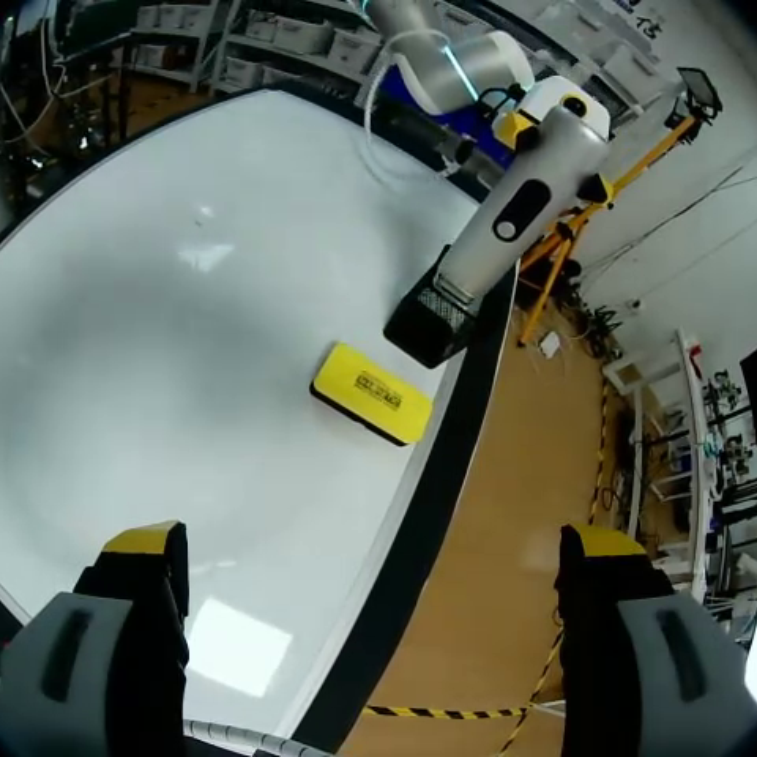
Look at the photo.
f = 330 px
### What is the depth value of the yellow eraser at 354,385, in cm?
I'd estimate 29.2 cm.

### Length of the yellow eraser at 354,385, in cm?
Roughly 10.8 cm at its longest.

